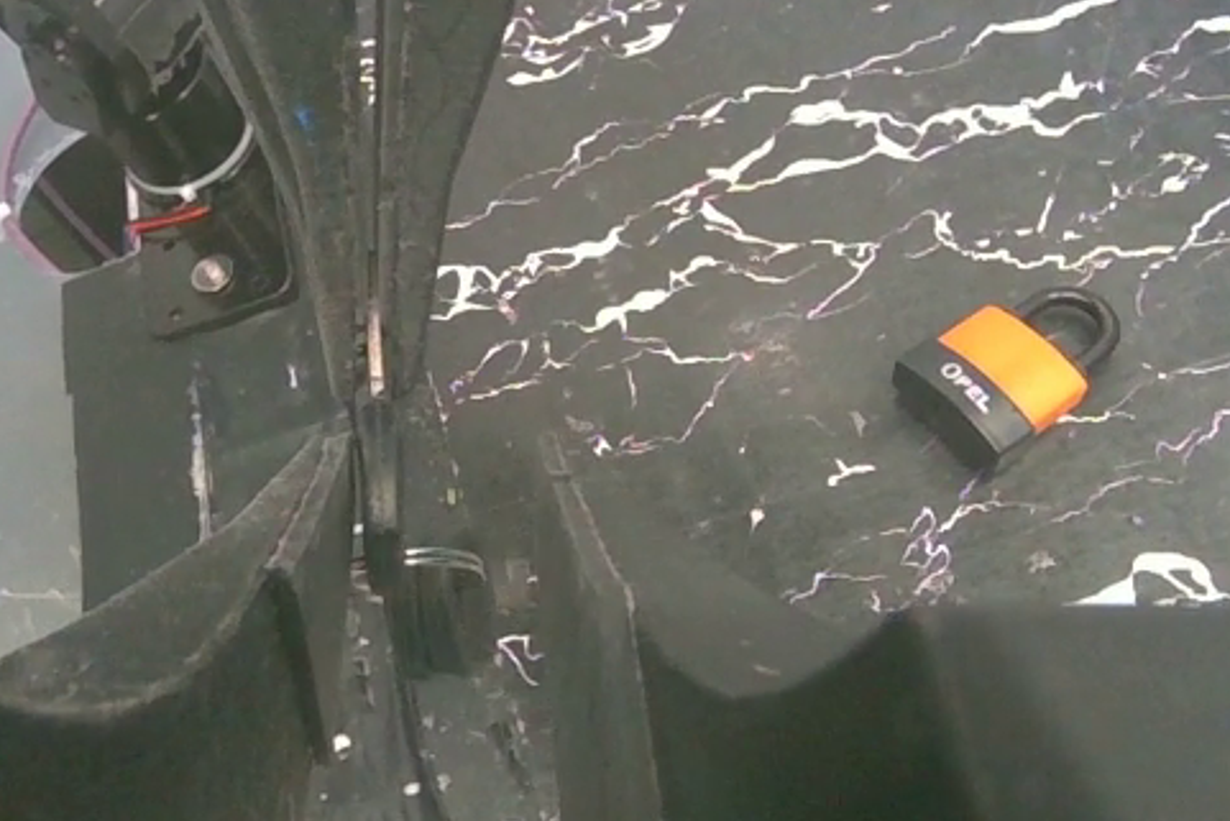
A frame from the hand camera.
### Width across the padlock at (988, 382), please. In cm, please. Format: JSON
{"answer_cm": 4.2}

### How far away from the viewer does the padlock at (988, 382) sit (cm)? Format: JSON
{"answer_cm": 35.5}

